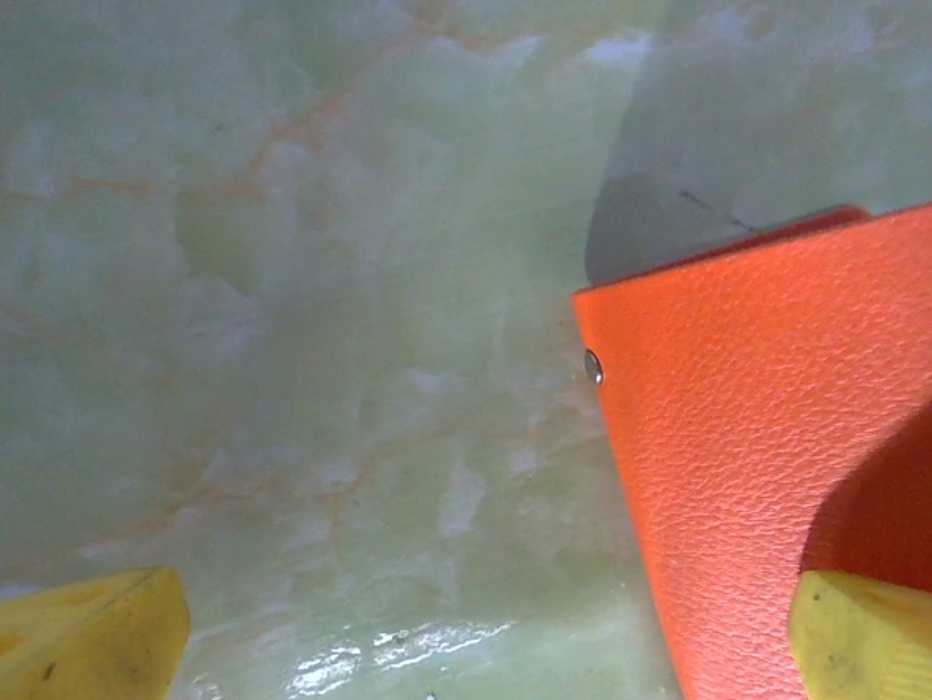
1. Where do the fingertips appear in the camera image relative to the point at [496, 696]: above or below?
above
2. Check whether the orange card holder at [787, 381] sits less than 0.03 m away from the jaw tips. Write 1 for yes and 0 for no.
0
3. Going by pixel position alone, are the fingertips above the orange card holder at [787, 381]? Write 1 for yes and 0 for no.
0
